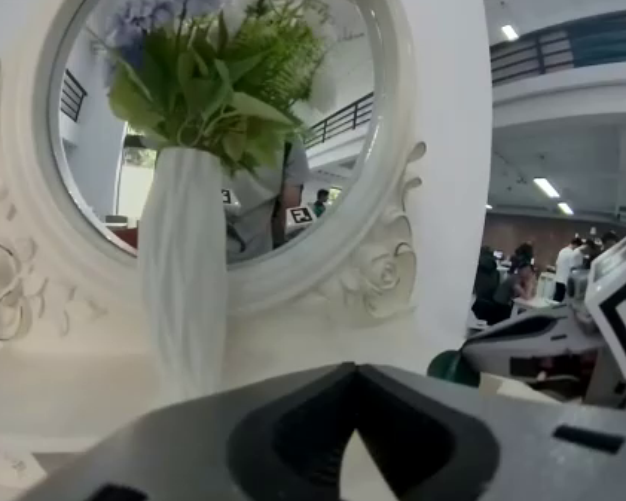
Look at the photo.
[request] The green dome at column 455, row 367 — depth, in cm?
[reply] 16.4cm
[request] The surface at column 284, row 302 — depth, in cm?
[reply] 27.9cm
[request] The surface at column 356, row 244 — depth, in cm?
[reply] 30.1cm
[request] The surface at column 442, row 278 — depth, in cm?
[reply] 45.1cm
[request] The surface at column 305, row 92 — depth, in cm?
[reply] 17.2cm
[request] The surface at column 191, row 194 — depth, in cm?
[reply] 15.4cm
